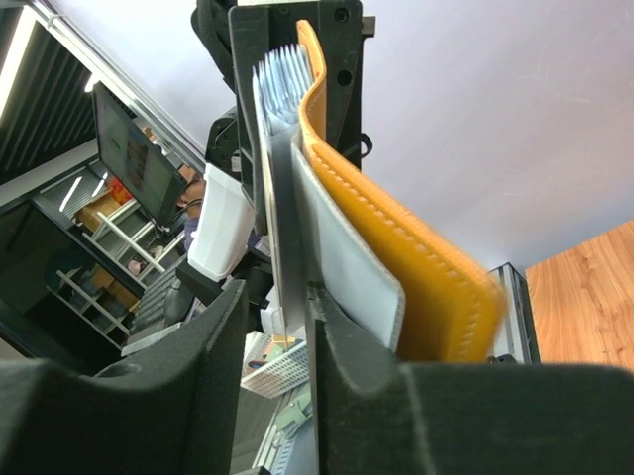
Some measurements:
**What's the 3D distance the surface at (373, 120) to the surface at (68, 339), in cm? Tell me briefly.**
Looks like 443 cm.

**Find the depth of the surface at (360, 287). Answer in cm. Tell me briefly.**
Roughly 10 cm from the viewpoint.

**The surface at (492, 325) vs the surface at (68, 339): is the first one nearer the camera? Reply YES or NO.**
YES

